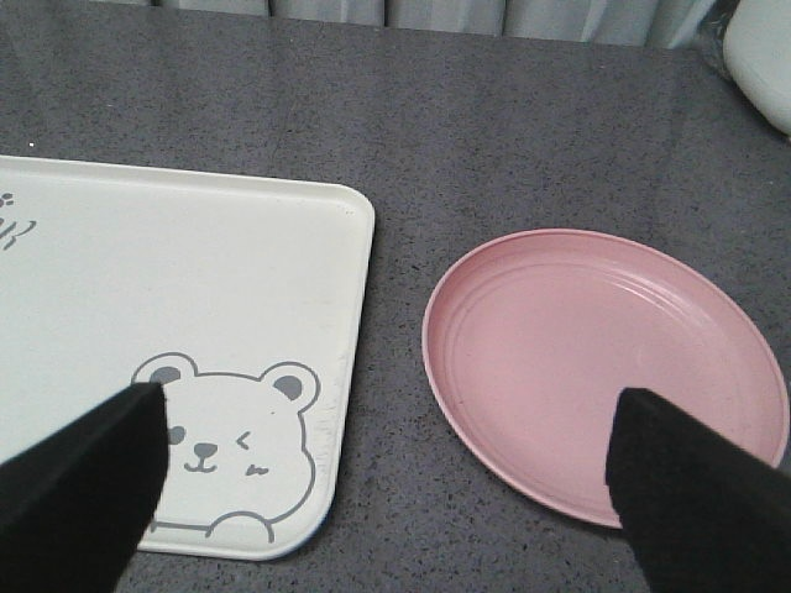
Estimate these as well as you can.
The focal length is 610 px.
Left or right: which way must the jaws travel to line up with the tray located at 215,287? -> left
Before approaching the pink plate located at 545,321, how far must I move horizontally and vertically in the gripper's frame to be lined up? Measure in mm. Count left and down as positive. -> [-97, 92]
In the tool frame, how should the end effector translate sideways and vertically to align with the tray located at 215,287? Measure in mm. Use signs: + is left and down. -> [112, 76]
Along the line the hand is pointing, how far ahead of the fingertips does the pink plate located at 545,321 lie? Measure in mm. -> 246
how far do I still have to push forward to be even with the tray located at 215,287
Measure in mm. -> 267
